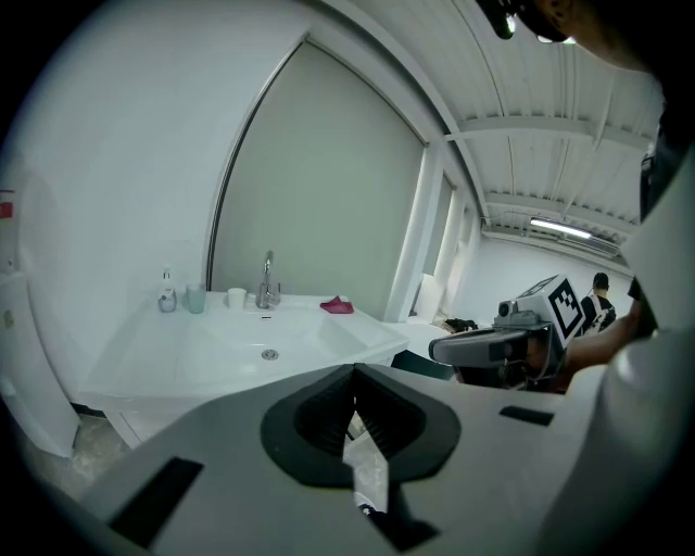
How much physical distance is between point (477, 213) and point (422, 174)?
7.442 ft

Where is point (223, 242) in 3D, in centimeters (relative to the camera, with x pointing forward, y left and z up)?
(67.9, 62.0, 18.2)

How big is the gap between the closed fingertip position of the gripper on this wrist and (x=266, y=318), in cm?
65.2

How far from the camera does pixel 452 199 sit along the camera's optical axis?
2228 mm

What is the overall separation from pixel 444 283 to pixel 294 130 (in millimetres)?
2524

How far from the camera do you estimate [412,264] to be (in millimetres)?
1602

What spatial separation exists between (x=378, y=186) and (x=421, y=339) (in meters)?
1.377

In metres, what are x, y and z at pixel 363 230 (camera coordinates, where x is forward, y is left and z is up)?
(1.251, -0.107, 0.384)

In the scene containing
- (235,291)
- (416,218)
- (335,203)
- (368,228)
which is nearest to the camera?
(235,291)

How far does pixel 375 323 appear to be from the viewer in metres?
0.840

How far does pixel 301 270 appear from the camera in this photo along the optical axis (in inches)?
39.52

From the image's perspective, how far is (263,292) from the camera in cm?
65.4

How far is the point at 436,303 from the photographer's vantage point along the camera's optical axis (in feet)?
7.682

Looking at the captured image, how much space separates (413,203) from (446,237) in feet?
3.553

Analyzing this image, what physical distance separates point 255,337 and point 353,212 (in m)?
0.996

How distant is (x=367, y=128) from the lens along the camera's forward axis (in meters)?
1.002

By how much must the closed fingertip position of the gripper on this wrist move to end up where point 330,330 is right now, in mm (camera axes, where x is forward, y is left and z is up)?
(651, 98, -191)

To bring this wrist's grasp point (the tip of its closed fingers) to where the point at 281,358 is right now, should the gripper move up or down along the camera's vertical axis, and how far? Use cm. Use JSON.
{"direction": "down", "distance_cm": 26.2}

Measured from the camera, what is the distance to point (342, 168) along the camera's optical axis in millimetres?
985

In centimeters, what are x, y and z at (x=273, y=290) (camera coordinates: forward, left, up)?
(63.8, 31.5, -4.5)

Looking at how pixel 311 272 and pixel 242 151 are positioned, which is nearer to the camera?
pixel 242 151

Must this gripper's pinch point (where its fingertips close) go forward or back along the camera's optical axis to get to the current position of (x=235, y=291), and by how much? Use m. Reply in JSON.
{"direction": "forward", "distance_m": 0.462}

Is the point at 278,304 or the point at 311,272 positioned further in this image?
the point at 311,272

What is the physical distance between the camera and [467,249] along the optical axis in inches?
107.68

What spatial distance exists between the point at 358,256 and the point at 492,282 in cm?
404.1

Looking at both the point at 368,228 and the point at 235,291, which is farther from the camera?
the point at 368,228

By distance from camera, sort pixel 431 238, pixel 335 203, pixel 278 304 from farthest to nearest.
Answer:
1. pixel 431 238
2. pixel 335 203
3. pixel 278 304
